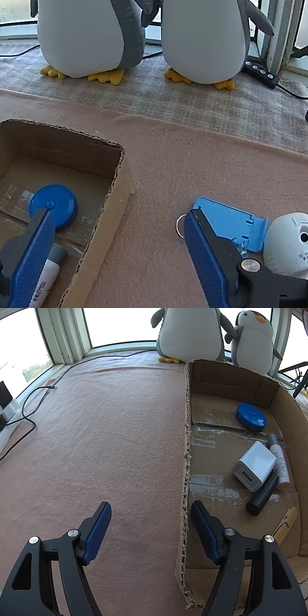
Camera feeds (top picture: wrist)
Q: Which of these is closer to the viewer: the pink felt mat at (201, 166) or the flat blue plastic card holder at (234, 224)? Answer in a sentence.
A: In the depth comparison of the pink felt mat at (201, 166) and the flat blue plastic card holder at (234, 224), the closer one is the flat blue plastic card holder.
Q: Which of these is closer to the viewer: the cardboard box at (49, 130) or the point at (220, 281)? Answer in a sentence.
A: In the depth comparison of the cardboard box at (49, 130) and the point at (220, 281), the closer one is the point at (220, 281).
Q: Which of these is closer to the viewer: the point at (8, 16) or the blue disc at (63, 203)? Answer in a sentence.
A: In the depth comparison of the point at (8, 16) and the blue disc at (63, 203), the closer one is the blue disc at (63, 203).
Q: Which of these is closer to the viewer: the point at (218, 148) or the point at (304, 223)? Answer in a sentence.
A: In the depth comparison of the point at (218, 148) and the point at (304, 223), the closer one is the point at (304, 223).
